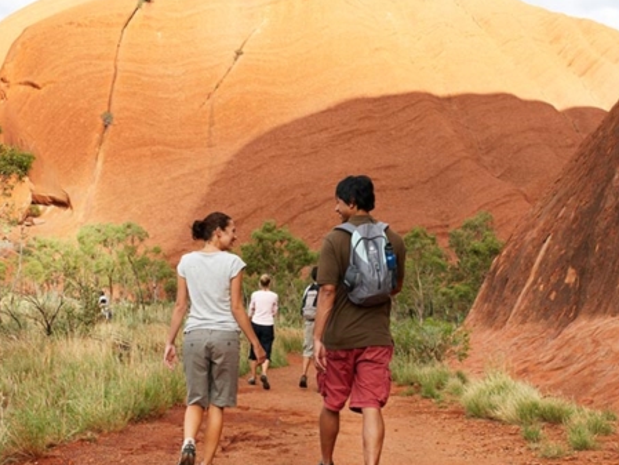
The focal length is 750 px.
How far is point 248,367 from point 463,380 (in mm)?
4169

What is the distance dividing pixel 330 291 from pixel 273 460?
2138 mm

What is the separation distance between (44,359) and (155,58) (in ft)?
156

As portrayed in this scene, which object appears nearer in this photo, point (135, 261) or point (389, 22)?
point (135, 261)

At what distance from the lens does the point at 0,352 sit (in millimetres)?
9936

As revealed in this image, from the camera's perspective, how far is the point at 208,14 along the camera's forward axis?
185 ft

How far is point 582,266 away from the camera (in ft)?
36.7

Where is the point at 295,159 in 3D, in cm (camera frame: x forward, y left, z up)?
(4678, 86, 454)

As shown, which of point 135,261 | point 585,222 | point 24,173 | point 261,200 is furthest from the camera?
point 261,200

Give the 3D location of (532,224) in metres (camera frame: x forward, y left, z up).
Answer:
(15.60, -4.59, 0.17)

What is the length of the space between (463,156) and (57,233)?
26001mm

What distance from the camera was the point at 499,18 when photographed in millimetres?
67041

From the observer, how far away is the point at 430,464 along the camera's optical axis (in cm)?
648

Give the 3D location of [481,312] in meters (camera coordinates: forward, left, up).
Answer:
(15.35, -3.49, -1.62)

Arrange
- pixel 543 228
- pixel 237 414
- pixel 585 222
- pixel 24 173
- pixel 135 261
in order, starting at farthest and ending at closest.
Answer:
pixel 135 261, pixel 24 173, pixel 543 228, pixel 585 222, pixel 237 414

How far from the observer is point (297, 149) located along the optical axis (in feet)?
155

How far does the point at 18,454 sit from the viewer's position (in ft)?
19.2

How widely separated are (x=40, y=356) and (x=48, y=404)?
2547 millimetres

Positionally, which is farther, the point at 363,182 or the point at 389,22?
the point at 389,22

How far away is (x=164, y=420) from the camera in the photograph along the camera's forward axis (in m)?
8.16

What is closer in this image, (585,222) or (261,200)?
(585,222)

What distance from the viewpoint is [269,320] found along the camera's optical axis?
37.9ft

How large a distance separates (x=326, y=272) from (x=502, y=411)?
460 cm
